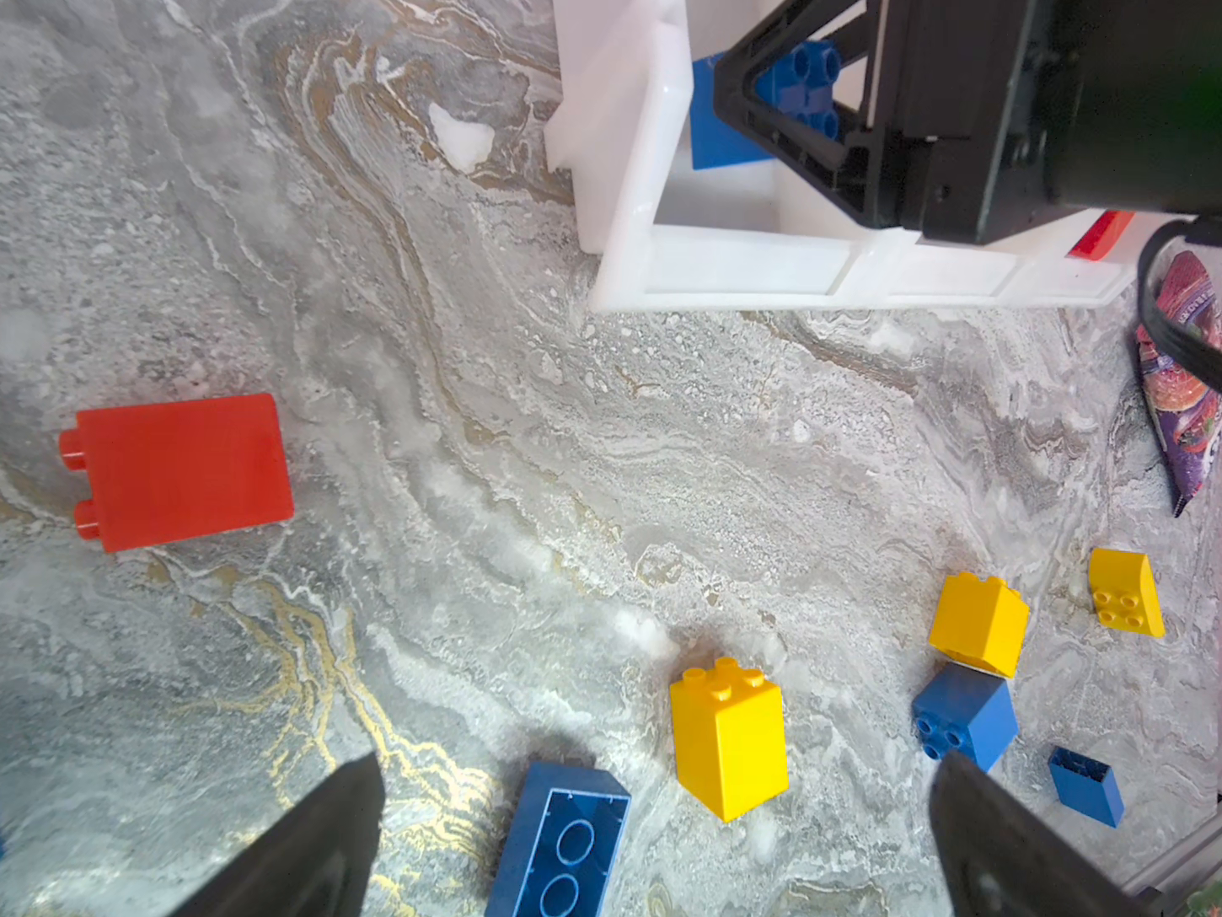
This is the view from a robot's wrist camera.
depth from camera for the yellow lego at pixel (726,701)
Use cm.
21.1cm
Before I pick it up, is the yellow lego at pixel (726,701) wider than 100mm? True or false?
false
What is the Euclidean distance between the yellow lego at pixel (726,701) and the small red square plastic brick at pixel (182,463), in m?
0.180m
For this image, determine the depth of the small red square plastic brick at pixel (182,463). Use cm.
14.1cm
